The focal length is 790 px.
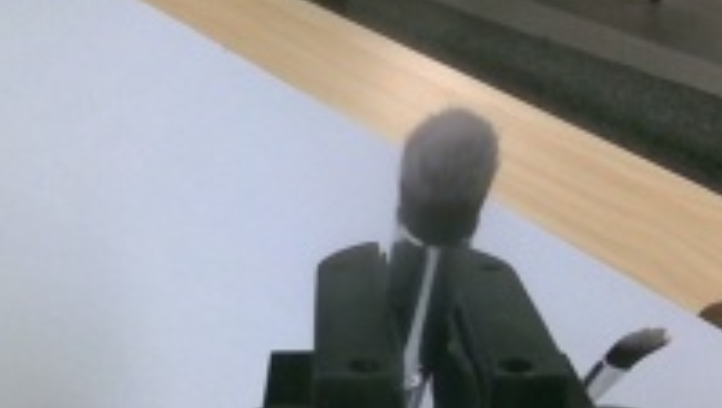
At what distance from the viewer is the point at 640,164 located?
1.539ft

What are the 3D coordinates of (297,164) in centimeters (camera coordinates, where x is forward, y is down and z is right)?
(44.5, -2.2, -3.6)

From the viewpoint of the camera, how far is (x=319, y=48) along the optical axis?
562 mm

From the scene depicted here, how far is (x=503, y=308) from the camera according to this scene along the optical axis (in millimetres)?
89

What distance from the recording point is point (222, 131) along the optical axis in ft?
1.53

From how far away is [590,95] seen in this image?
1.58 meters

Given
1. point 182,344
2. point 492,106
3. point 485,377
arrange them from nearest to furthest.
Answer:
point 485,377 → point 182,344 → point 492,106

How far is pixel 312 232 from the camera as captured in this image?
40.7 cm

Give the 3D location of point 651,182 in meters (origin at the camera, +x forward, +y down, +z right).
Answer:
(0.457, -0.012, 0.167)

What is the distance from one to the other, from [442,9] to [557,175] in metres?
1.41

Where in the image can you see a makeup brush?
(445, 182)

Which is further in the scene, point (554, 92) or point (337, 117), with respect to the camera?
point (554, 92)

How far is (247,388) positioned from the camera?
343mm

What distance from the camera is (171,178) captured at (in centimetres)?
43.9

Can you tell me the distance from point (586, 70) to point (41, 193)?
1.38 m

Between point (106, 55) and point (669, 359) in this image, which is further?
point (106, 55)

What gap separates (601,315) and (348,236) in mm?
129

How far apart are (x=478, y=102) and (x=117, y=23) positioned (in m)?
0.26
